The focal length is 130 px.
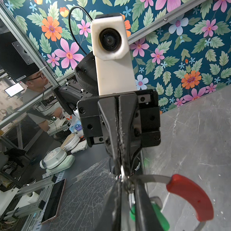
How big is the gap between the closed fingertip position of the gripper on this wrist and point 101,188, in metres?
0.50

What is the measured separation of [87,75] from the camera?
0.23m

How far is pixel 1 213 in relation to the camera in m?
0.73

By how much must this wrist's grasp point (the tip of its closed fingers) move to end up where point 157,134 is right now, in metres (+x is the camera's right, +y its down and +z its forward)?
(0.047, -0.025, 0.070)

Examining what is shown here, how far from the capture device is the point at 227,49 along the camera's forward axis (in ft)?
1.88

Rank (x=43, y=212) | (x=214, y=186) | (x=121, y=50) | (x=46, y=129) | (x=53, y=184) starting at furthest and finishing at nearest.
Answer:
(x=46, y=129)
(x=53, y=184)
(x=43, y=212)
(x=214, y=186)
(x=121, y=50)

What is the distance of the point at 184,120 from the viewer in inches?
22.69

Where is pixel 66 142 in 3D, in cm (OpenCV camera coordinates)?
(-32.4, 16.8, 91.0)

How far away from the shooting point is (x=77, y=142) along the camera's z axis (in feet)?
2.82

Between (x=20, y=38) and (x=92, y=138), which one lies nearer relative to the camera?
(x=92, y=138)

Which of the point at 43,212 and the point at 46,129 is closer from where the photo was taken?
the point at 43,212

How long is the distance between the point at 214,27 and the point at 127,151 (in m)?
0.74

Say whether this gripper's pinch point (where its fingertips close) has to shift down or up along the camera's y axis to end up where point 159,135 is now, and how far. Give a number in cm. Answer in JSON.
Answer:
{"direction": "up", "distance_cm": 2.3}

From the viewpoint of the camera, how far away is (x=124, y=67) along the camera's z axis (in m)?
0.14

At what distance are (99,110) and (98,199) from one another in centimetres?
47.5

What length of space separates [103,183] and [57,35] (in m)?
0.64

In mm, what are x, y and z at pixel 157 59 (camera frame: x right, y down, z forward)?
(211, -264, 626)

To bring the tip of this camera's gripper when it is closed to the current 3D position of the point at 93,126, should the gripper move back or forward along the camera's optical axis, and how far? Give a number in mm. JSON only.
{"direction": "forward", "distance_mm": 73}

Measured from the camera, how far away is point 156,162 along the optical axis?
0.50 m

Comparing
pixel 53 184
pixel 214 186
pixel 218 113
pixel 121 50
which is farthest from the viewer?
pixel 53 184

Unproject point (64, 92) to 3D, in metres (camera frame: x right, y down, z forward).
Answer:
(-0.151, -0.065, 0.407)

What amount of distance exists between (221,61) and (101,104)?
754mm

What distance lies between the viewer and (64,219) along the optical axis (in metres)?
0.53

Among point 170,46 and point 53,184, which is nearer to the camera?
point 170,46

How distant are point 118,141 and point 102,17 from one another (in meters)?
0.11

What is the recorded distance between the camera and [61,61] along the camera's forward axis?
0.66 meters

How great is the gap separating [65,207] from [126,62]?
636 mm
